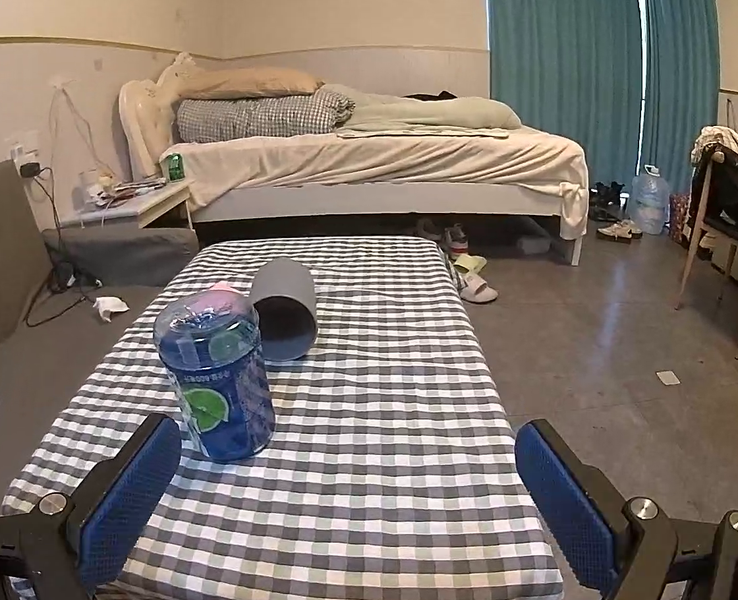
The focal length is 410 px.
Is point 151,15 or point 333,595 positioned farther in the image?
point 151,15

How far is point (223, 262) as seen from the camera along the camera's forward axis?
1.963 ft

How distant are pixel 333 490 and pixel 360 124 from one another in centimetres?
201.1

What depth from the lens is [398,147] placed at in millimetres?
1621

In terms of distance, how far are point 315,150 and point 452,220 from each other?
0.782m

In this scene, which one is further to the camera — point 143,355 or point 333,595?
point 143,355

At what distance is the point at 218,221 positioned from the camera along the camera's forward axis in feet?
6.190

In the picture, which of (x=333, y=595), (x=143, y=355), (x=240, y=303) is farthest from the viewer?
(x=143, y=355)

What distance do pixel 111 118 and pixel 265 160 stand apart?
2.512ft

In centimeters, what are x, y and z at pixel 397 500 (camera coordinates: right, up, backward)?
(1.9, -12.8, -23.8)

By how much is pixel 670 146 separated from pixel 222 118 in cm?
345.8

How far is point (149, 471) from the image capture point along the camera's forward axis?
0.083 meters

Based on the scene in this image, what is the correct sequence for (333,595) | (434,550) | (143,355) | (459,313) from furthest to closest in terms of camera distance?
1. (459,313)
2. (143,355)
3. (434,550)
4. (333,595)

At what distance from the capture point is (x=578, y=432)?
2.965 feet

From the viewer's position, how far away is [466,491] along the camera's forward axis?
0.242 meters

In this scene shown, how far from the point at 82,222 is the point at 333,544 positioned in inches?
56.40

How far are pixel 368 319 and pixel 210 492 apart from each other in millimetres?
255

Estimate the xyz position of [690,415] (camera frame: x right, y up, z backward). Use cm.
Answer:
(95.9, -33.8, -88.7)

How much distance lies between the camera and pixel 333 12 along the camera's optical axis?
8.301 ft

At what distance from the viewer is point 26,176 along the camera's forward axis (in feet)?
2.981

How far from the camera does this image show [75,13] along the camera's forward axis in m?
0.999

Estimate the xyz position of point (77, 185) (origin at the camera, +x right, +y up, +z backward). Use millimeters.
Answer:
(-1134, 452, -1245)

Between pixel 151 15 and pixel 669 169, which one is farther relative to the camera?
pixel 669 169
